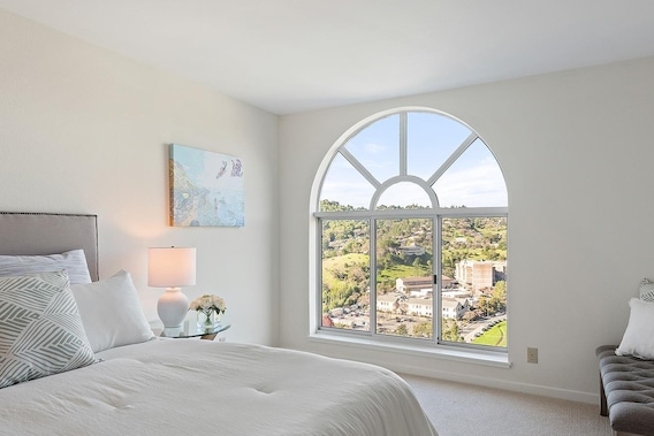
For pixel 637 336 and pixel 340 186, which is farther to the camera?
pixel 340 186

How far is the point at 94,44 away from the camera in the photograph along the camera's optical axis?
293 cm

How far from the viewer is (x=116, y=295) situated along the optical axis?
7.64 feet

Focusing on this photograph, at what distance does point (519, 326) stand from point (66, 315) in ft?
10.3

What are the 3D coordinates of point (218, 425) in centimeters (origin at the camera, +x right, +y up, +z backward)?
(-31, -58, -125)

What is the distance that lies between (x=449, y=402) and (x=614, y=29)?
2692 mm

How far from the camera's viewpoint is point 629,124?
3.19 metres

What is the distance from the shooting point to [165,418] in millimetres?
1294

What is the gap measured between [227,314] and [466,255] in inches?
86.0

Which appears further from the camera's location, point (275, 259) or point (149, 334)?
point (275, 259)

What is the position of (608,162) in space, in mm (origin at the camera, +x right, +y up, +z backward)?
(2065, 405, -3258)

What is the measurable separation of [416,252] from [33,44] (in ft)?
10.8

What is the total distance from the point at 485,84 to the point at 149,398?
11.1 feet

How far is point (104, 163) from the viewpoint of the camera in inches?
118

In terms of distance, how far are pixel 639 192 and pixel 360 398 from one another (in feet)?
9.14

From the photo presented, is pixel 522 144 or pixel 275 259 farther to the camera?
pixel 275 259

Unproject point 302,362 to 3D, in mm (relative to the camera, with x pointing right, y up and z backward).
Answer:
(-102, -600, -1834)

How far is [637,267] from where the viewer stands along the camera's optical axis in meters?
3.15

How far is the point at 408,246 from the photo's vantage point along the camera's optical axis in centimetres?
423

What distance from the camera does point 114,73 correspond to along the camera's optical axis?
3055mm

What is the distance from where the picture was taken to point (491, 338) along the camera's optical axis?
12.5 feet

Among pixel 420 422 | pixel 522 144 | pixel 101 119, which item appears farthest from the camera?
pixel 522 144

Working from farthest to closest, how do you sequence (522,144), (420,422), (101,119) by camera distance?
1. (522,144)
2. (101,119)
3. (420,422)
